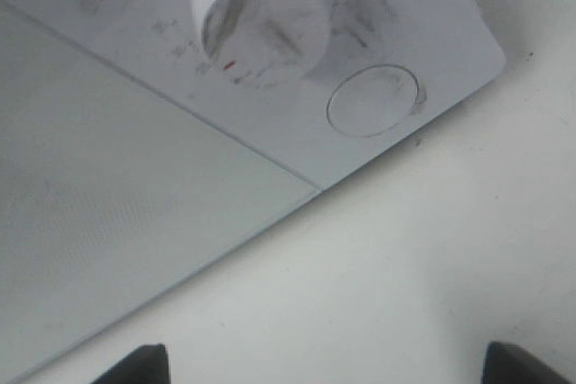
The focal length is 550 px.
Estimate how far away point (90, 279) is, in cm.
27.0
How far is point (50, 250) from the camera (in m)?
0.242
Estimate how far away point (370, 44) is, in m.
0.182
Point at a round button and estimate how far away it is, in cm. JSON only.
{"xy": [375, 99], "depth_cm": 20.5}
